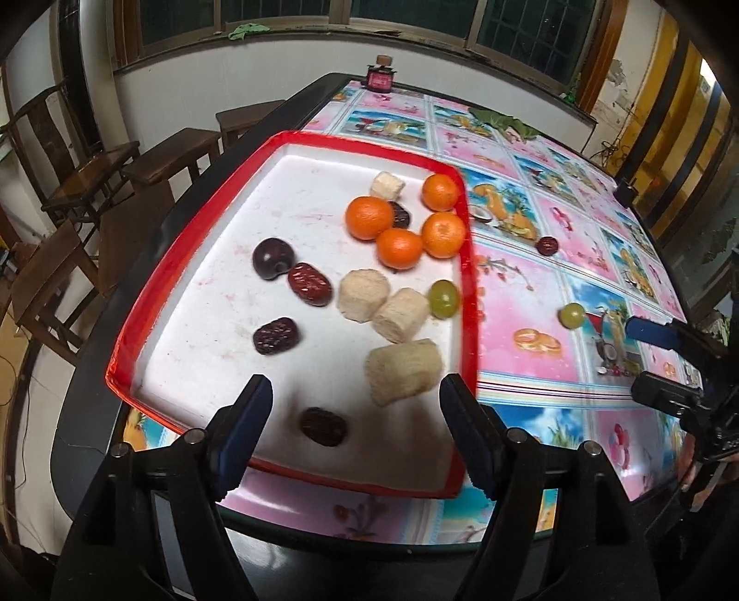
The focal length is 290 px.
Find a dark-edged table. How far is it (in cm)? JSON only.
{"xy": [544, 416], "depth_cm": 15.9}
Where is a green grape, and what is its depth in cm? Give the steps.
Position in the image: (443, 299)
Endpoints: (439, 280), (448, 318)
Size in the image = sqrt((448 - 439)^2 + (318 - 280)^2) = 39 px
Physical size ≈ 2.6 cm
Depth = focal length * physical size / size in the image = 290 * 2.6 / 39 = 19.3 cm
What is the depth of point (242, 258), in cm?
20.0
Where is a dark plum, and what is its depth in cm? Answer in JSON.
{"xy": [273, 259], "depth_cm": 17.7}
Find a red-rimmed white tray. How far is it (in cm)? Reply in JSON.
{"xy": [287, 139], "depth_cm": 27.3}
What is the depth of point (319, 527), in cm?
11.5
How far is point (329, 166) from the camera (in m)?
0.280
